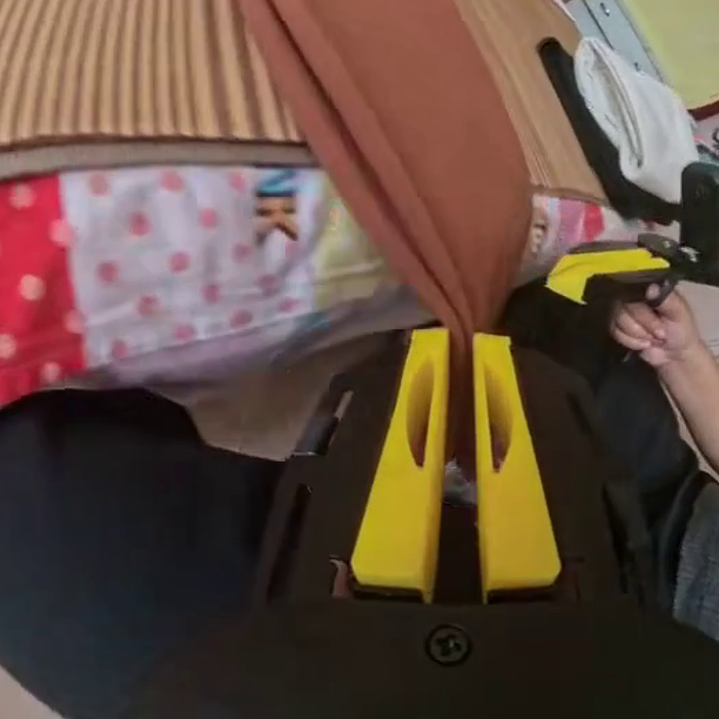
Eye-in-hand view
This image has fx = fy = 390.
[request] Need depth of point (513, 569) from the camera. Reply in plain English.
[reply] Point (513, 569) sits about 0.060 m away.
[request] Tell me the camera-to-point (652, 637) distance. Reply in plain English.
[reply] The camera is 0.038 m from point (652, 637).
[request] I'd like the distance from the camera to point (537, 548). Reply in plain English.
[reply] It's about 0.062 m away.
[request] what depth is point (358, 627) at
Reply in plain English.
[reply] The depth is 0.052 m.
